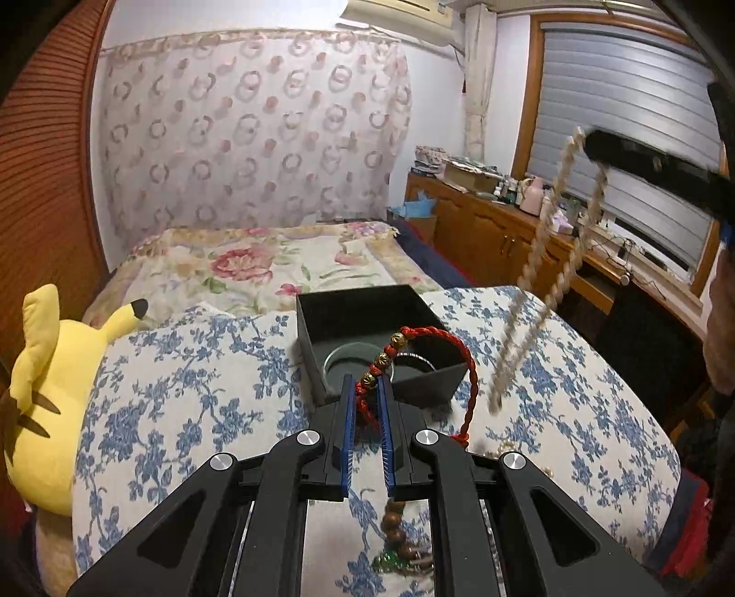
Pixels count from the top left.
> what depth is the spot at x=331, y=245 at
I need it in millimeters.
That's 1229mm.
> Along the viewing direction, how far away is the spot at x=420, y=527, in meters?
It's 0.160m away.
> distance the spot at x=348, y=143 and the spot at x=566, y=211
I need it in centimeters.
Looks like 156.2cm.
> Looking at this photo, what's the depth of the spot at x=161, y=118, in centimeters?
114.5cm or so.
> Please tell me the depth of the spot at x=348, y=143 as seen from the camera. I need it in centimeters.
Around 181.1cm.
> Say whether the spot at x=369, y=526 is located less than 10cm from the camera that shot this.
No.
